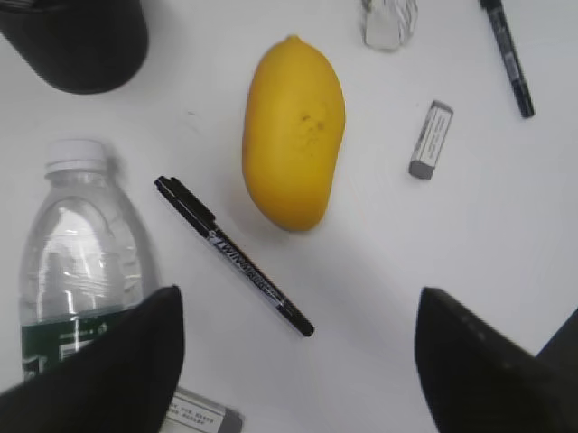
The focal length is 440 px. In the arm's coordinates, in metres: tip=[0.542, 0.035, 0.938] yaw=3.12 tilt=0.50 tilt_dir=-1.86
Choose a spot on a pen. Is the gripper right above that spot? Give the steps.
Pen: at (234, 255)
Spot straight below the gripper: (256, 285)
Gap right in the image ~ -0.014 m
Gap up in the image ~ 0.019 m
Image right, in the arm's axes = (cos(yaw), sin(yaw)) = (cos(3.12), sin(3.12)) = (-1.000, 0.022)
Image up, in the arm's axes = (-sin(yaw), cos(yaw)) = (-0.022, -1.000)
Move = gap right * image right + gap up * image up = -0.014 * (-1.000, 0.022) + 0.019 * (-0.022, -1.000) = (0.014, -0.019) m
Goal = tip + move = (0.542, 0.035) + (0.014, -0.019) = (0.556, 0.016) m
Length of the move = sqrt(0.014**2 + (-0.019)**2) = 0.024 m
Lined up (within 0.02 m)? 0.024 >= 0.02, so no
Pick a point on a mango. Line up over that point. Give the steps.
Mango: at (293, 131)
Spot straight below the gripper: (256, 285)
Gap right in the image ~ 0.016 m
Gap up in the image ~ 0.089 m
Image right, in the arm's axes = (cos(yaw), sin(yaw)) = (cos(3.12), sin(3.12)) = (-1.000, 0.022)
Image up, in the arm's axes = (-sin(yaw), cos(yaw)) = (-0.022, -1.000)
Move = gap right * image right + gap up * image up = 0.016 * (-1.000, 0.022) + 0.089 * (-0.022, -1.000) = (-0.018, -0.089) m
Goal = tip + move = (0.542, 0.035) + (-0.018, -0.089) = (0.524, -0.054) m
Length of the move = sqrt((-0.018)**2 + (-0.089)**2) = 0.091 m
Lined up to begin with (within 0.02 m)? 0.091 >= 0.02, so no
